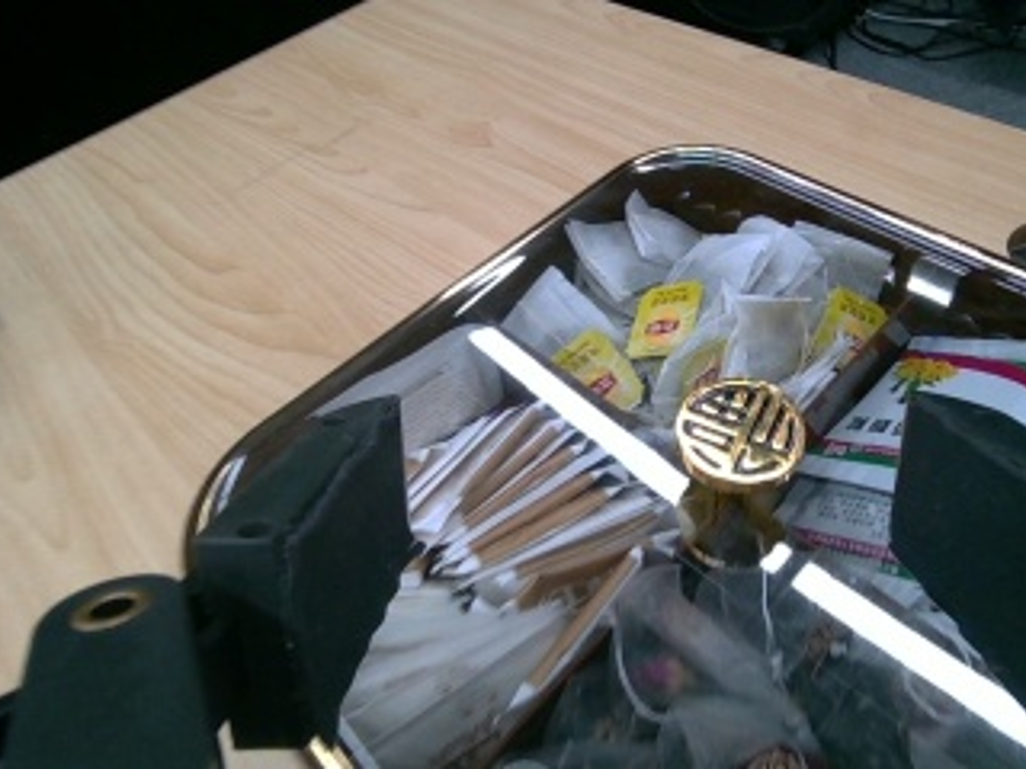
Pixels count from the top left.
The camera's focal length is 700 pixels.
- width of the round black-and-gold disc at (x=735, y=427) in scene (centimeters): 3.1
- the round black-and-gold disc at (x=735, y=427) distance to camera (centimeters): 18.1
